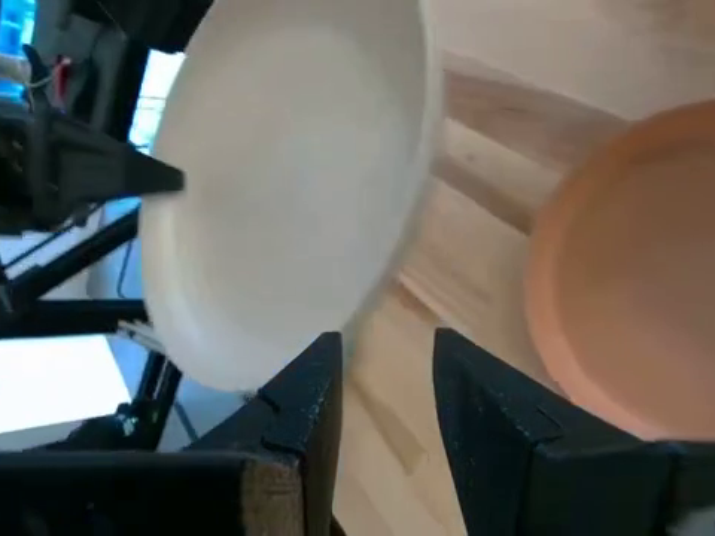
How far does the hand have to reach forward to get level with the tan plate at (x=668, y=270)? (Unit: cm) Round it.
15
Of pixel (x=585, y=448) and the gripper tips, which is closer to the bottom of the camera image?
pixel (x=585, y=448)
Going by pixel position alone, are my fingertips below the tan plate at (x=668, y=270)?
yes
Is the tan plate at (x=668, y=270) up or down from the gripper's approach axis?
down
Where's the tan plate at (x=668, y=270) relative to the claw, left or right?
right
